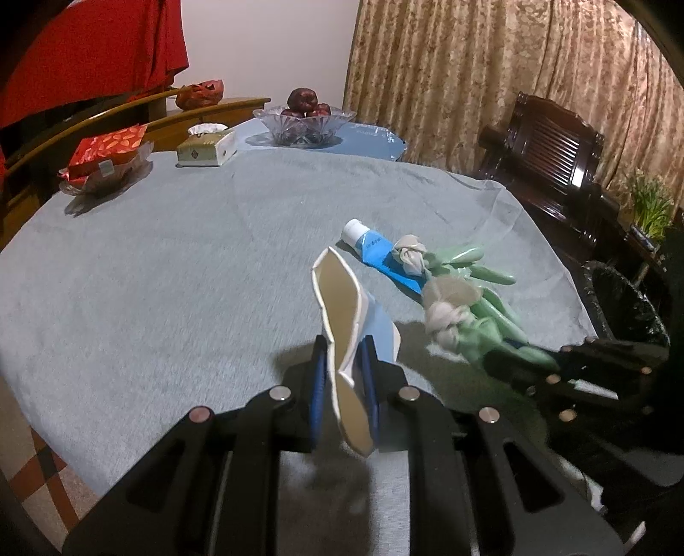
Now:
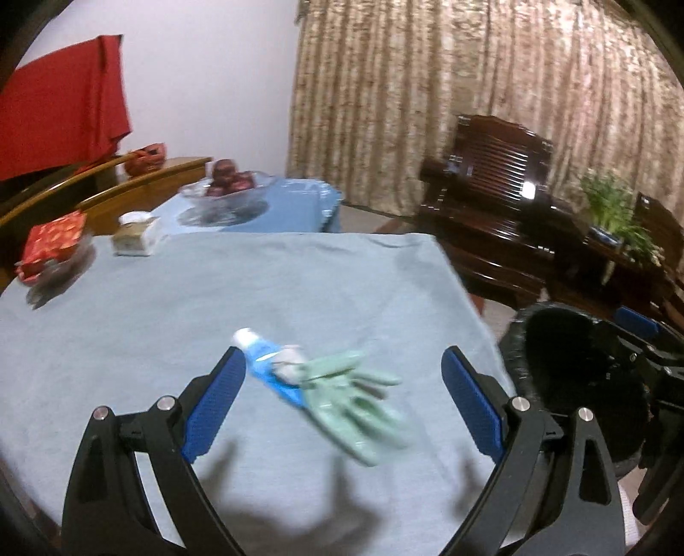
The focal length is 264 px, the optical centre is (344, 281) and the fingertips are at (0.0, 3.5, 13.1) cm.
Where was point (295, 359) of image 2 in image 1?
[419, 247]
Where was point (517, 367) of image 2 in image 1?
[591, 300]
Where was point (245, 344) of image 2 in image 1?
[357, 234]
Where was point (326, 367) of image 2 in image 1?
[454, 255]
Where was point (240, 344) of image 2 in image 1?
[352, 233]
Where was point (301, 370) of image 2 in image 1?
[424, 259]
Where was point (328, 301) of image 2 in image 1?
[426, 216]
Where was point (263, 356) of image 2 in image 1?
[374, 248]
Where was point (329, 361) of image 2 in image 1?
[455, 251]
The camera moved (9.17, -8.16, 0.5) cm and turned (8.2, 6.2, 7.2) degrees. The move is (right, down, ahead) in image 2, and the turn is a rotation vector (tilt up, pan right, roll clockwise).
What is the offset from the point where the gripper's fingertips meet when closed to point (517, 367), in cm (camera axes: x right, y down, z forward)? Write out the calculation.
Same point in image 1: (591, 300)
Lens distortion: too large to triangulate
Depth by eye ≈ 25.2 cm
Right of the camera ≈ 20.5 cm
Down from the camera ≈ 10.3 cm
From the fingertips = (right, down, depth) − fingertips = (20.5, 10.3, 25.2) − (0.0, 3.5, 13.1) = (20.5, 6.8, 12.1) cm
Between the fingers? no
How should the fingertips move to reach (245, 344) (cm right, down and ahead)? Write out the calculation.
Same point in image 1: (357, 234)
Lens distortion: too large to triangulate
Depth by eye ≈ 27.1 cm
Right of the camera ≈ -11.0 cm
Down from the camera ≈ 7.0 cm
From the fingertips = (right, down, depth) − fingertips = (-11.0, 7.0, 27.1) − (0.0, 3.5, 13.1) = (-11.0, 3.5, 14.0) cm
Between the fingers? no
